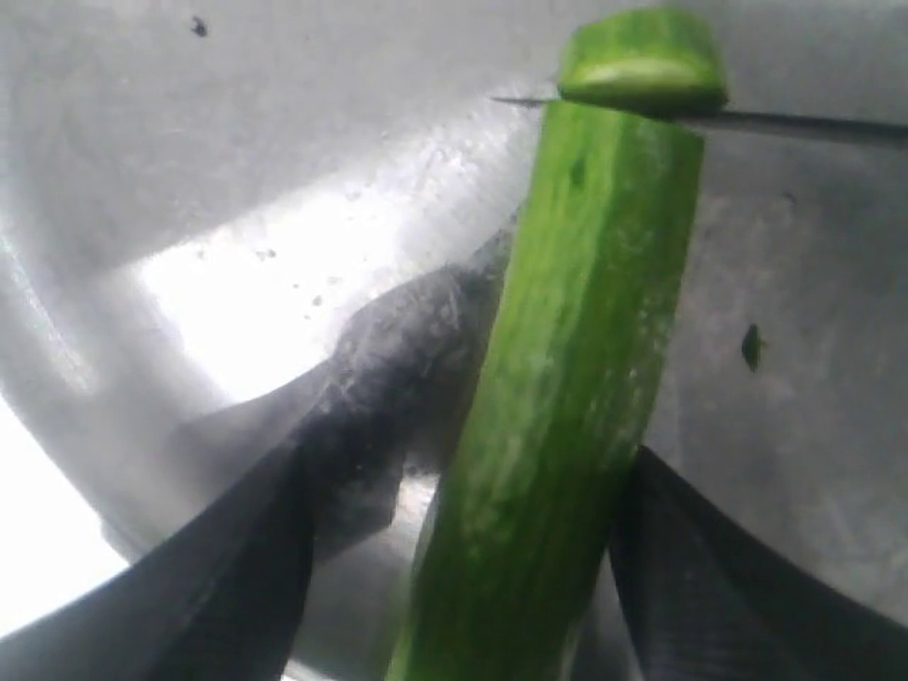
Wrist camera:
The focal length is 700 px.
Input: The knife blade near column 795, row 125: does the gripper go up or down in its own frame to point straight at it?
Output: The gripper should go up.
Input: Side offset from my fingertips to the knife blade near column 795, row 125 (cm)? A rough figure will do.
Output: Just about 6 cm to the right.
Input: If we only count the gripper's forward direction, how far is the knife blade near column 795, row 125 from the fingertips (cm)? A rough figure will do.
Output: Estimated 2 cm.
